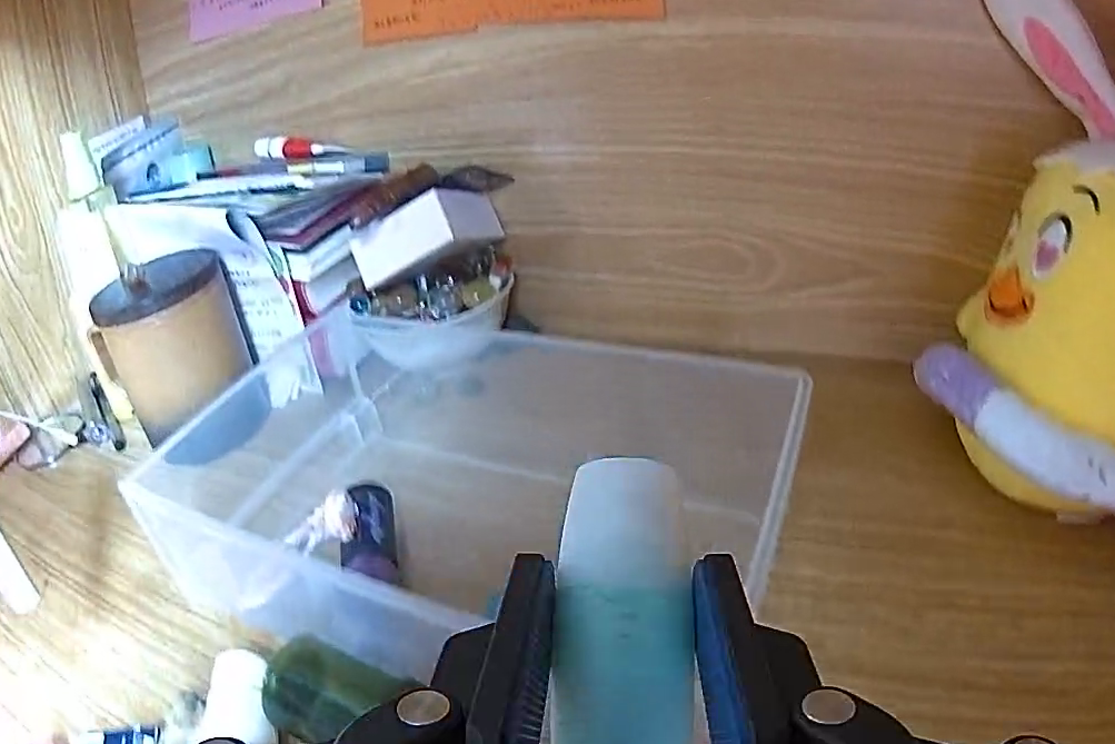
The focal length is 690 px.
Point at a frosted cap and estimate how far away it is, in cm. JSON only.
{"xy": [623, 526], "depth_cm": 11.9}
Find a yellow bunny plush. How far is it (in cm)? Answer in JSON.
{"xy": [1092, 339], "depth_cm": 22.5}
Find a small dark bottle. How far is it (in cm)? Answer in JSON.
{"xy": [369, 523], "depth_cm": 28.1}
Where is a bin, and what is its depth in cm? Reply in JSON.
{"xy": [742, 384], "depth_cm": 29.0}
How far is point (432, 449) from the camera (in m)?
0.36
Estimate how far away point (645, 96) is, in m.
0.37
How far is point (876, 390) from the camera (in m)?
0.39
